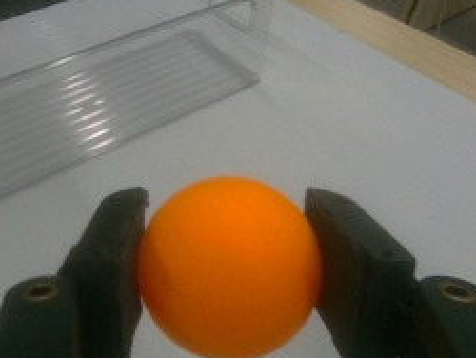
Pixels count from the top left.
Input: To pick up the orange ball located at (229, 252), how wide is it across, in centimeters? Answer in a sentence.
Output: I'd put it at 3.6 centimetres.
